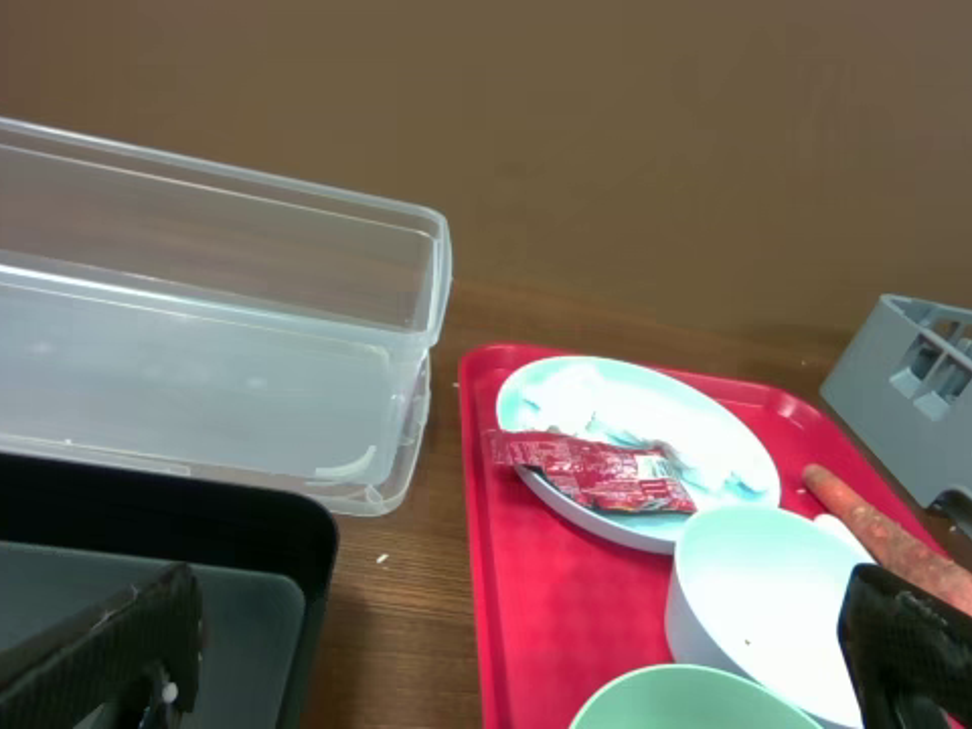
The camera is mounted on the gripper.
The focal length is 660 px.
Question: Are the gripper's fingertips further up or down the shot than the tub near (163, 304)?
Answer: Down.

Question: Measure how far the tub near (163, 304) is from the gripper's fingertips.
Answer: 231 millimeters.

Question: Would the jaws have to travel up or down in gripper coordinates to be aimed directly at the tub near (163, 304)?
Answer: Down.

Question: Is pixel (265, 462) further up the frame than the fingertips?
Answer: Yes.

